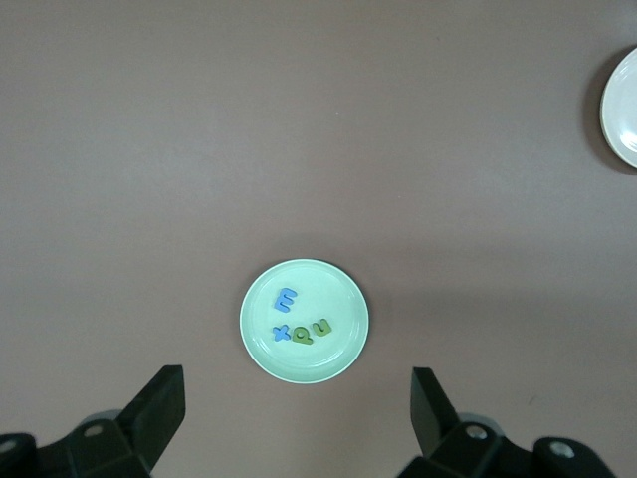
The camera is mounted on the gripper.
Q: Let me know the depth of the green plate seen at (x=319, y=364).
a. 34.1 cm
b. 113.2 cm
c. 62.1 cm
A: c
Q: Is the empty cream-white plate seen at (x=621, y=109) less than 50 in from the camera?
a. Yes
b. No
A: a
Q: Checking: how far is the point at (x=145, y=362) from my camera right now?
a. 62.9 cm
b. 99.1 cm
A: a
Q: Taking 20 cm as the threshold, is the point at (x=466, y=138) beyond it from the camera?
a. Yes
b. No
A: a
